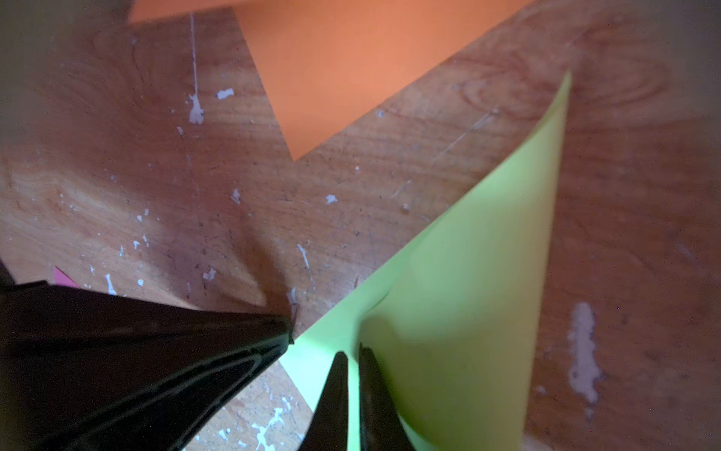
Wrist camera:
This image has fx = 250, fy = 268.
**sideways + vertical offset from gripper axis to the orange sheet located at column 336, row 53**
left 0.7cm, up 9.8cm

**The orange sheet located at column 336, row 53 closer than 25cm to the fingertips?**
yes

